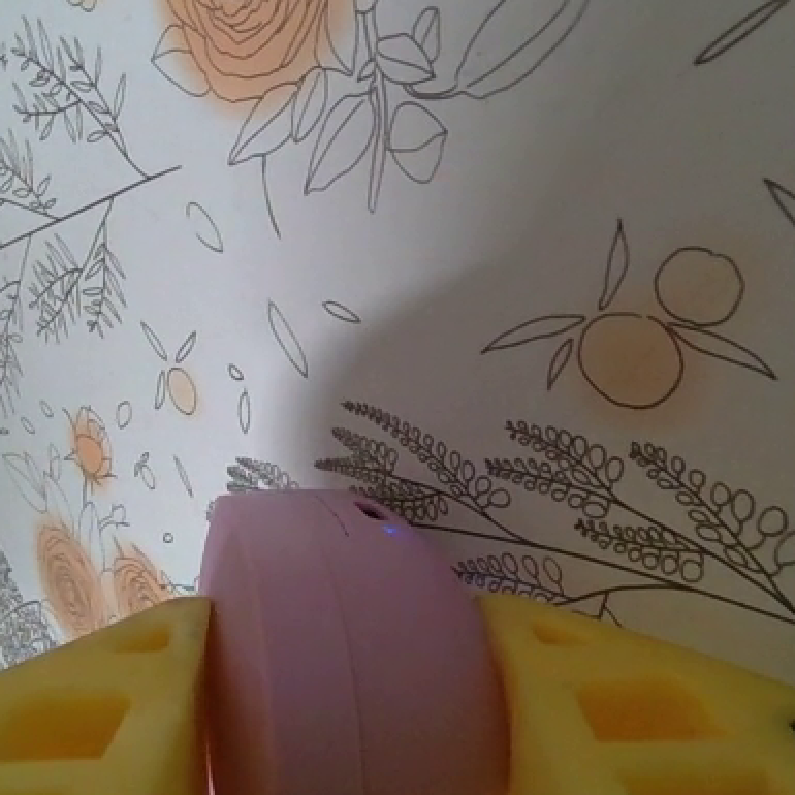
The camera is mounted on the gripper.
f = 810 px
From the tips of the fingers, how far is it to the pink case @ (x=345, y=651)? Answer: 0.019 meters
